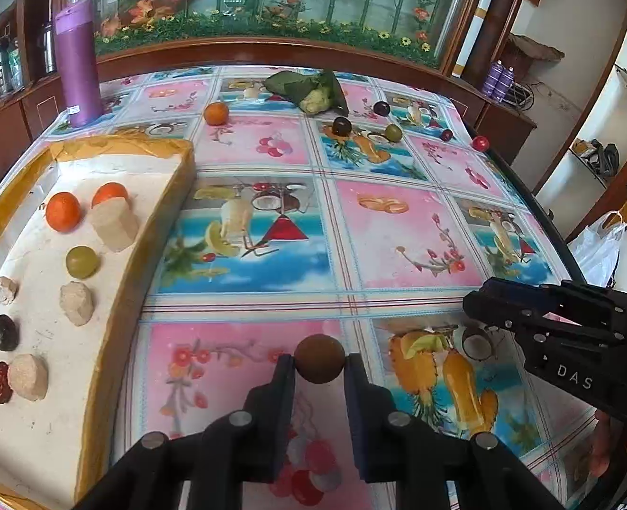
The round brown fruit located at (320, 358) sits 111 millimeters from the camera.
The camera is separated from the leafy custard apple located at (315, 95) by 364 millimeters.
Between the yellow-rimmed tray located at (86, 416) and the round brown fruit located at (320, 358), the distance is 116 millimeters.
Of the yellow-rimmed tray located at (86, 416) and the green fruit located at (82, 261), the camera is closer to the yellow-rimmed tray.
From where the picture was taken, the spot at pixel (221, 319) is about 172 millimeters away.
